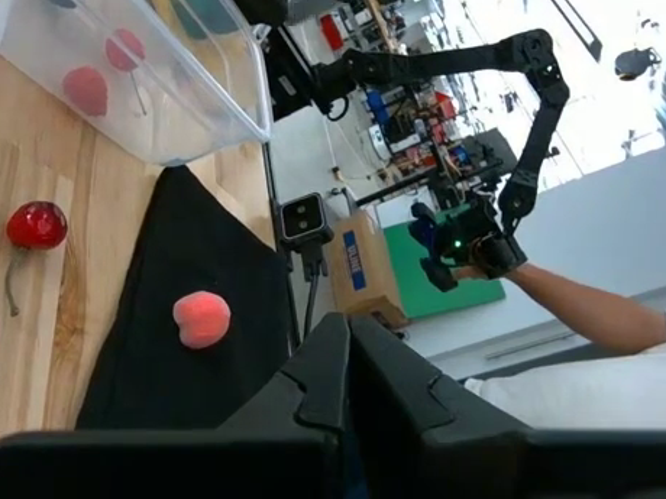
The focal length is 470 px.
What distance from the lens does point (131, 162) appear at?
29.9 centimetres

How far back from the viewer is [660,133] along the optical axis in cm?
302.1

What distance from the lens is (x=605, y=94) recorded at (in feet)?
10.443

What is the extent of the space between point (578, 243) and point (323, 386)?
3148 mm

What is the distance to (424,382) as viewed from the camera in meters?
0.071

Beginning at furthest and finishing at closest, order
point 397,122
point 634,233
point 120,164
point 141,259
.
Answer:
point 397,122 → point 634,233 → point 120,164 → point 141,259

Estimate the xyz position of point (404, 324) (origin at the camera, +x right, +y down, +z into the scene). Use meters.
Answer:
(0.472, 0.503, 3.147)

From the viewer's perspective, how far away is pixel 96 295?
0.232 metres

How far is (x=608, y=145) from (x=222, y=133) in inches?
137.17

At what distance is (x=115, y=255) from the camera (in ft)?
0.839

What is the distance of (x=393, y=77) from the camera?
31.52 inches

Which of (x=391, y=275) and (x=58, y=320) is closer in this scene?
(x=58, y=320)

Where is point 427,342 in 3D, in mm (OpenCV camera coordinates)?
(624, 615, 3135)

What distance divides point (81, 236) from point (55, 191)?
2.6cm

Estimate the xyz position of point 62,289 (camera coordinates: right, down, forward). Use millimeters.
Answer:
(-128, 19, 214)

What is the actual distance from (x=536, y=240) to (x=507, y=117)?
1.127m

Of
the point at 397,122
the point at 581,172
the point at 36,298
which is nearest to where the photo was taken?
the point at 36,298

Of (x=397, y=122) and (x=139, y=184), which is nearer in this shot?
(x=139, y=184)

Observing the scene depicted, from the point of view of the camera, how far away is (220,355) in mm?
296

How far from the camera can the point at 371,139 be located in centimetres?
385.4

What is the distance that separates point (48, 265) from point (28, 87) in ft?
0.335

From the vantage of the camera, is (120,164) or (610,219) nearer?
(120,164)

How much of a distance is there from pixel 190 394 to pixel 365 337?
0.653ft
